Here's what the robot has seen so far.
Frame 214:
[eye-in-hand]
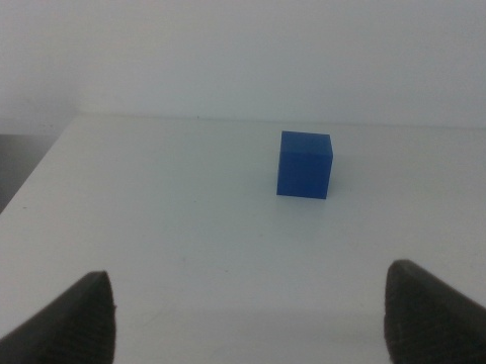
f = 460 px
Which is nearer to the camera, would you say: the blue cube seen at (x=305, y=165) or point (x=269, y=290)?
point (x=269, y=290)
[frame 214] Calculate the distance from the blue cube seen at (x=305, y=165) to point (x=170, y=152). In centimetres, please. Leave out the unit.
18.2
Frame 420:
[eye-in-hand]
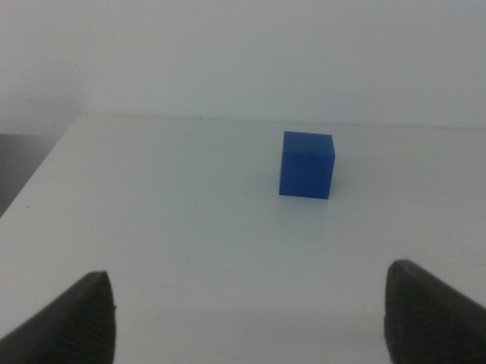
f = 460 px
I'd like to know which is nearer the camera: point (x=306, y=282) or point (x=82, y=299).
point (x=82, y=299)
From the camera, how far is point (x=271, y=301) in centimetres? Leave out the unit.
34.4
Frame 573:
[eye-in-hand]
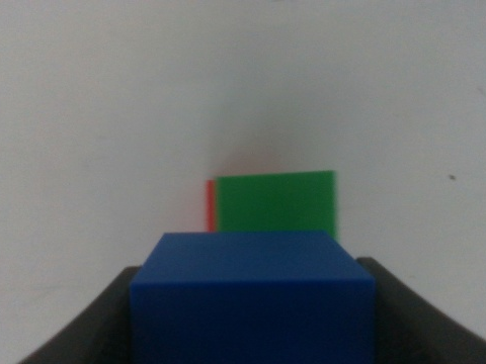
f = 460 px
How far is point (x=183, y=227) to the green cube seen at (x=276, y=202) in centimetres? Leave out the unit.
11.0
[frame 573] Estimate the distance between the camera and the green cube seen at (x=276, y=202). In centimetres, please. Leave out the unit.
18.7
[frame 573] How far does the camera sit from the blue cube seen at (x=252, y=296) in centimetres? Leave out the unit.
10.2
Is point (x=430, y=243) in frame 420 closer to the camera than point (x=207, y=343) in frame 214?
nope
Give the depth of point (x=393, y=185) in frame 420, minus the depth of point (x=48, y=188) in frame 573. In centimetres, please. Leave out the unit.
21.7
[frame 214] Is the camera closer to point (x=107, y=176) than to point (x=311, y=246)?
nope
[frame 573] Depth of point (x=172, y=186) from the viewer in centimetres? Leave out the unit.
28.4
